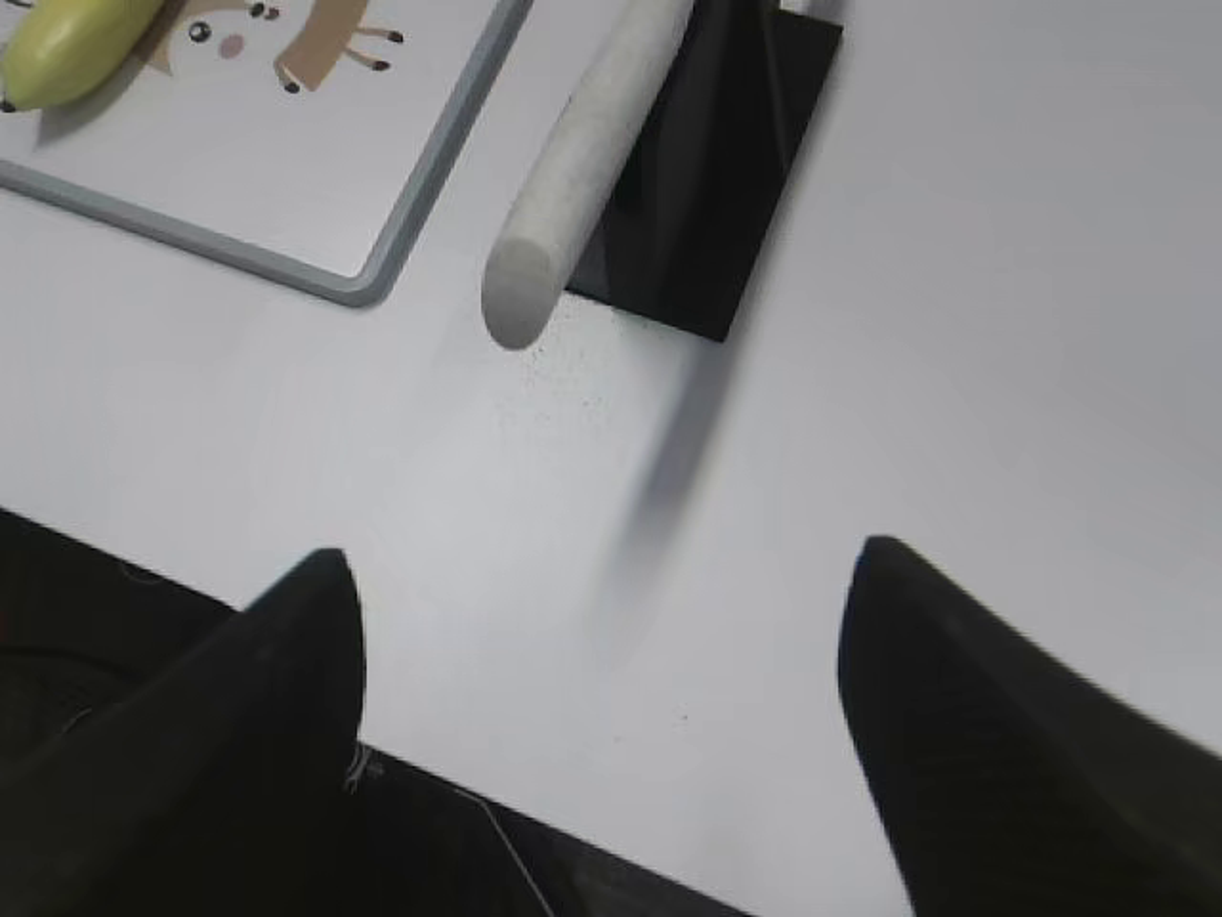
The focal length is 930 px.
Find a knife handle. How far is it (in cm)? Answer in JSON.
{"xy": [573, 174], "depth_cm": 22.1}
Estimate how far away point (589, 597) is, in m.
0.34
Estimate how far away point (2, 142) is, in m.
0.40
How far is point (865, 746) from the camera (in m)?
0.11
